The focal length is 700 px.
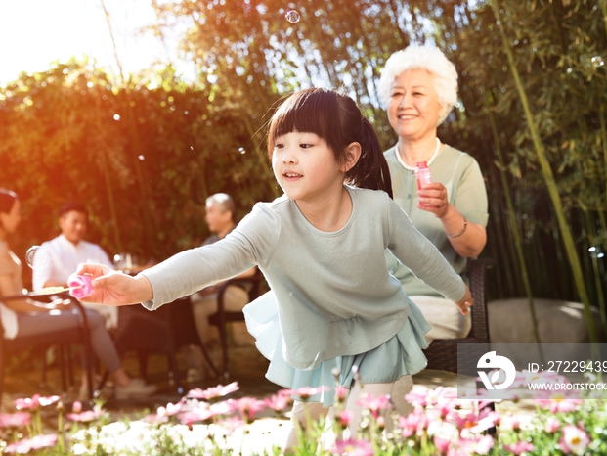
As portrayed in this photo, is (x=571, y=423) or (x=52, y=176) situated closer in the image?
(x=571, y=423)

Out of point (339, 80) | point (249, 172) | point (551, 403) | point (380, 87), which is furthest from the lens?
point (249, 172)

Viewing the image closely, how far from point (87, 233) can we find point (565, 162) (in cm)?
376

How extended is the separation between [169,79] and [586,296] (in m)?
3.57

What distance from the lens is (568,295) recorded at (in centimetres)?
443

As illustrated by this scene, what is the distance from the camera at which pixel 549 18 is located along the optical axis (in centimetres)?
352

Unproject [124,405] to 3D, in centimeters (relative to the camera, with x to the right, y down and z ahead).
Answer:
(-99, 98, 384)

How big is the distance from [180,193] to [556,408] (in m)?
4.62

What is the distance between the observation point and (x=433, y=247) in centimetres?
161

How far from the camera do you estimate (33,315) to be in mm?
3847

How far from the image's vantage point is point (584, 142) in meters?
3.57

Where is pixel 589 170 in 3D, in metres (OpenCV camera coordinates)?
(1.48, -0.29, 3.59)

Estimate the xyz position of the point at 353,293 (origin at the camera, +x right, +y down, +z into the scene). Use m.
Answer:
(0.11, 0.15, 1.57)

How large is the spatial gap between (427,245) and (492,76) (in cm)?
257

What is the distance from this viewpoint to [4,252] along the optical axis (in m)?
3.76

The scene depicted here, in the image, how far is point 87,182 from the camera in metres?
5.62

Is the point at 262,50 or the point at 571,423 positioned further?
the point at 262,50

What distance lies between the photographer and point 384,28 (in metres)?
4.18

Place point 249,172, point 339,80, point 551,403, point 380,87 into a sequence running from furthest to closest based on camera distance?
point 249,172 > point 339,80 > point 380,87 > point 551,403

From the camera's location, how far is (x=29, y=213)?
18.3 ft

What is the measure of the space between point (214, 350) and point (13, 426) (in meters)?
3.57

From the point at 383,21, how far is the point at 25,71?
3.09 m

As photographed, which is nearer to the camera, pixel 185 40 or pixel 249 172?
pixel 185 40
